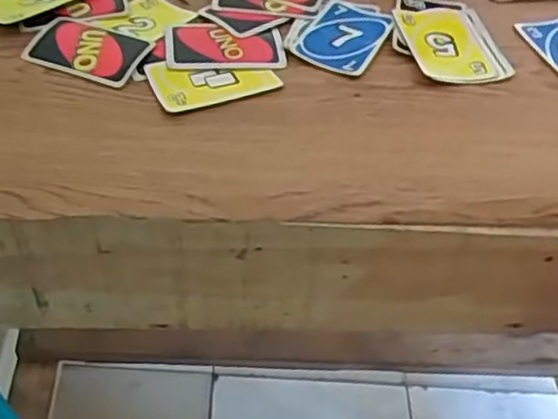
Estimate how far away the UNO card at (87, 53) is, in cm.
50.0
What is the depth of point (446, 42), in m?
0.506
